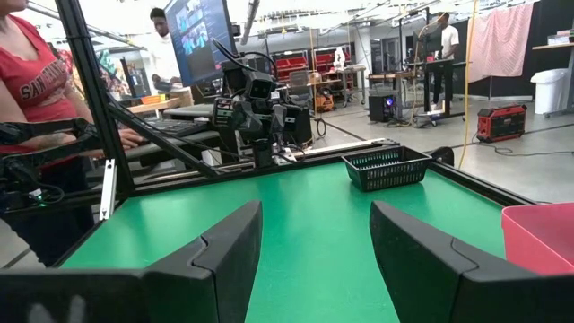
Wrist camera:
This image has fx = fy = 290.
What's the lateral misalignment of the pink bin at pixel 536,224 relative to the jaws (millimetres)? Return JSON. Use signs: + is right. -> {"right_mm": 278}
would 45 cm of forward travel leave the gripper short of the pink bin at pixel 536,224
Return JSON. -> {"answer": false}
